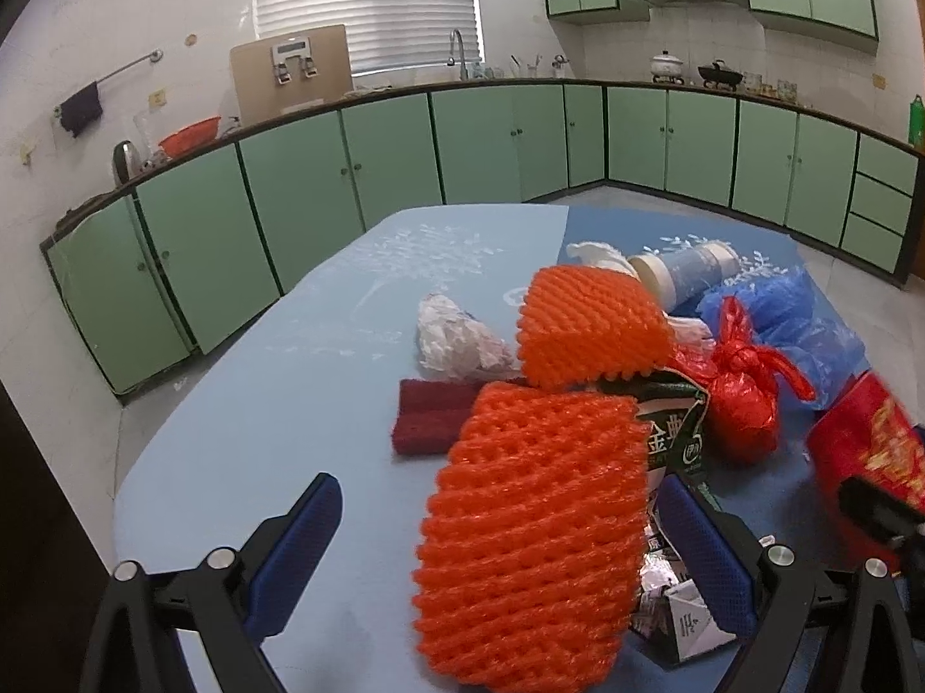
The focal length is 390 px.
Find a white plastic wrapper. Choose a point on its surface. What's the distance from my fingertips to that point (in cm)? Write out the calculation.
Where the fingertips would meet: at (499, 463), depth ≈ 13.1 cm
White plastic wrapper: at (458, 348), depth ≈ 22.4 cm
Ahead = object depth − fingertip depth = 22.4 − 13.1 = 9.3 cm
Right of the fingertips ≈ -2.3 cm
Down from the fingertips ≈ -4.2 cm
Total distance = √(ahead² + right² + down²) = √(9.3² + (-2.3)² + (-4.2)²) = 10.5 cm
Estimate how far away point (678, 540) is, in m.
0.091
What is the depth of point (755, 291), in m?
0.200
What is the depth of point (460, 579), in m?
0.110
